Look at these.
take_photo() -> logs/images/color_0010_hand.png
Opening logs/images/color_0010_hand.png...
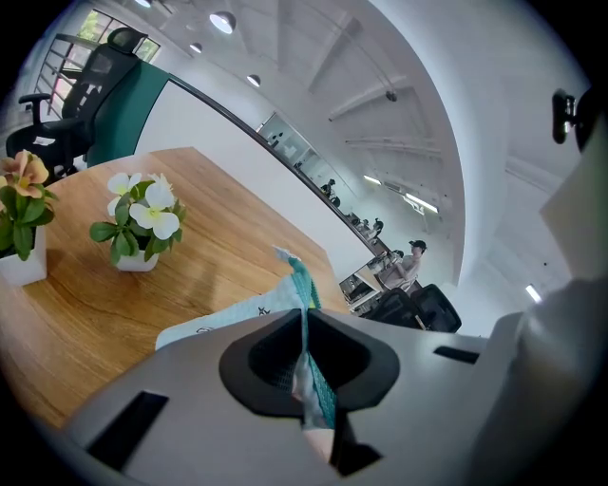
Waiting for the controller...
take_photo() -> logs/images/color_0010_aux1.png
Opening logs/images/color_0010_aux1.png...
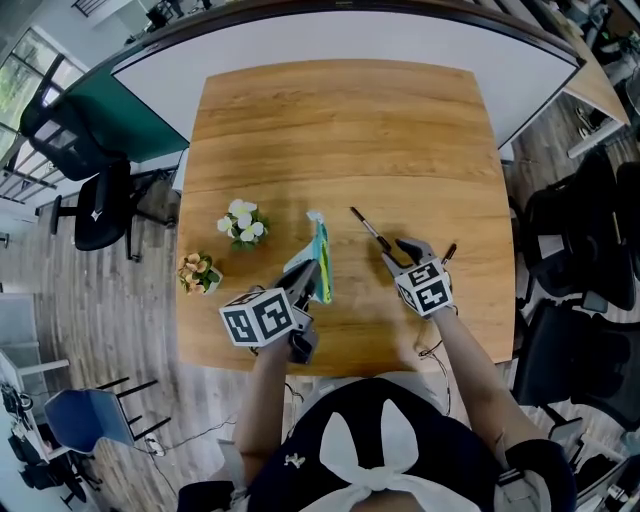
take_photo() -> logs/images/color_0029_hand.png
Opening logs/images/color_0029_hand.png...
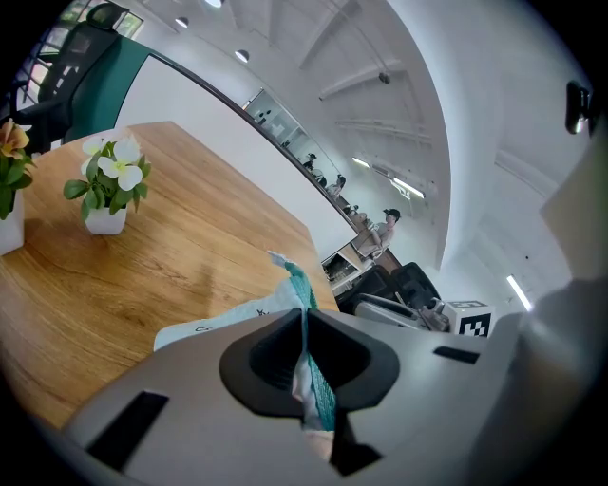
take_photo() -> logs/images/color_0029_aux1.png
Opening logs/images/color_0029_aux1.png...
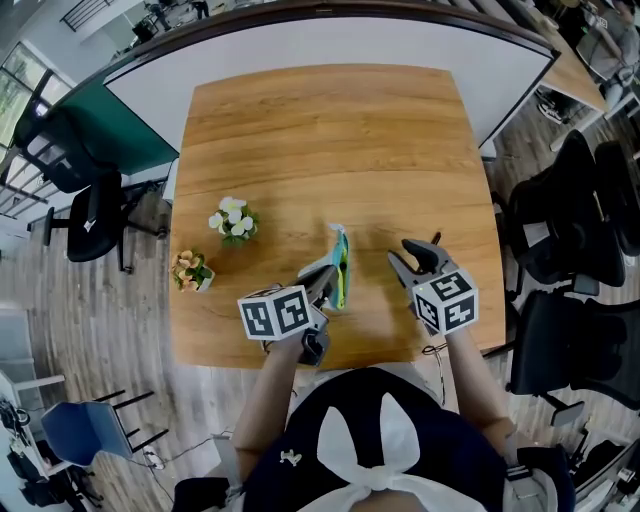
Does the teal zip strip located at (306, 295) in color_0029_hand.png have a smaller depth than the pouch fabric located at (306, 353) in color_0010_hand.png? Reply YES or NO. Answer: NO
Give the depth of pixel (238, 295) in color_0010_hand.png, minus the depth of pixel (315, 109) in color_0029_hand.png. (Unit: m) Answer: -3.838 m
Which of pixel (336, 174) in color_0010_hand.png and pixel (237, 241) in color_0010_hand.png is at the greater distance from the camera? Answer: Pixel (336, 174) in color_0010_hand.png
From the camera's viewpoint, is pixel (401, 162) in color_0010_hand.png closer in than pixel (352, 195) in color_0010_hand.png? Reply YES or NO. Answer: YES
